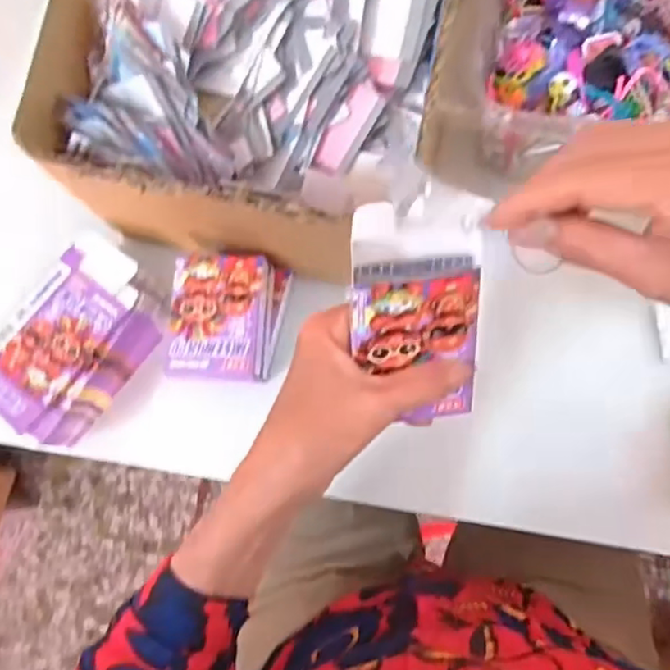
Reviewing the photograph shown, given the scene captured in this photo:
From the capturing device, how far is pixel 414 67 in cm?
46.1

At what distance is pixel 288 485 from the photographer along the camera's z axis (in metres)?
0.302

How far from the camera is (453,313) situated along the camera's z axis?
1.015 ft

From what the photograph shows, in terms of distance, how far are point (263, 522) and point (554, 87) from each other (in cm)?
38.1

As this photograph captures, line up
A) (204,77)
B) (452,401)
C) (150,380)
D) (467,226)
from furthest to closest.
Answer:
(150,380)
(204,77)
(452,401)
(467,226)

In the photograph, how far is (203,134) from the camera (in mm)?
439

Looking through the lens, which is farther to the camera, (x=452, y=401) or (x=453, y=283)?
(x=452, y=401)

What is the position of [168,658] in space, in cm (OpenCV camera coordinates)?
(-7.7, 15.1, 31.7)

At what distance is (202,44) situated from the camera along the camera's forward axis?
44.4 cm

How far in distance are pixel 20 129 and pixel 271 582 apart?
1.299ft

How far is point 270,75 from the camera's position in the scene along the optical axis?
0.449m

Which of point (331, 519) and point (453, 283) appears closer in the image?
point (453, 283)

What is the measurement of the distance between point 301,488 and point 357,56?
0.320 meters

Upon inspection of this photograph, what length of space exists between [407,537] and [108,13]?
20.14 inches

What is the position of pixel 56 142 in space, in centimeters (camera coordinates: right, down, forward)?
(-18.9, -13.3, 44.4)

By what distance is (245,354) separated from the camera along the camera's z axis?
45.9cm

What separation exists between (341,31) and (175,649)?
1.302 feet

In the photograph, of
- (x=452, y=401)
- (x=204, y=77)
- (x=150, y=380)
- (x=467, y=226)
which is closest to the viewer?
(x=467, y=226)

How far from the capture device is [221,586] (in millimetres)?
325

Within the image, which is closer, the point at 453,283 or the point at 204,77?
the point at 453,283

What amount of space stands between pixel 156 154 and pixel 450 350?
0.251m

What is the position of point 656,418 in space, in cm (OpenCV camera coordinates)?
(25.4, 6.5, 48.6)

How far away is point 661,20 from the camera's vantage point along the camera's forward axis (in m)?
0.474
